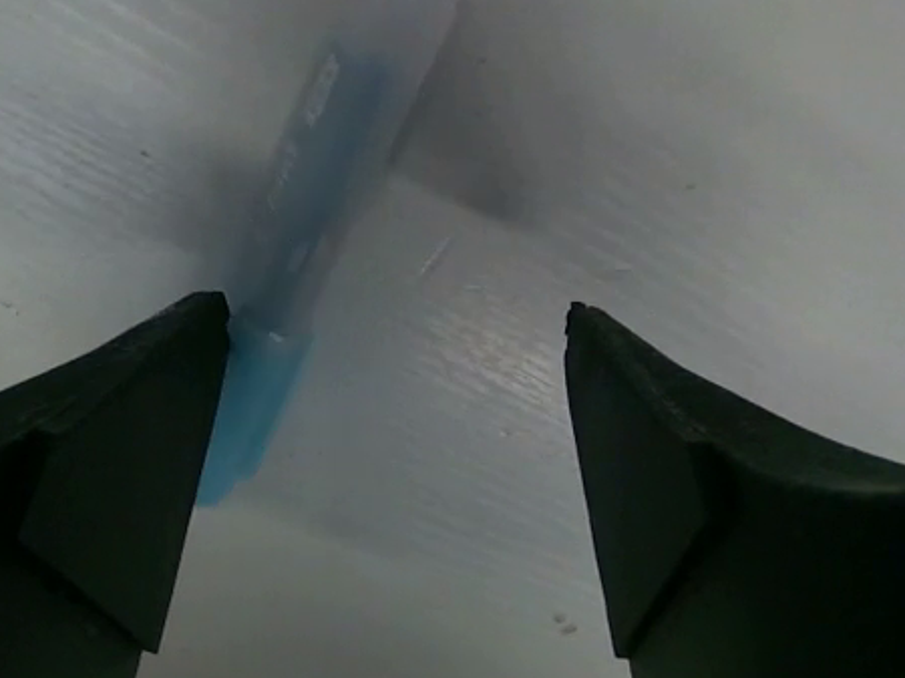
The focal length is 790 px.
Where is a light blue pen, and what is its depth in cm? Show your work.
Position in the image: (375, 59)
Edges: (255, 205), (340, 242)
Span in pixels = √((340 − 255)² + (242 − 205)²) = 93 px
Physical span ≈ 1.9 cm
Depth = focal length × physical span / span in pixels = 790 × 1.9 / 93 = 16.1 cm
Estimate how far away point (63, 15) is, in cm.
14.2
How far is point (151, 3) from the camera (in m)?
0.14
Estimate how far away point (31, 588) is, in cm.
7.7
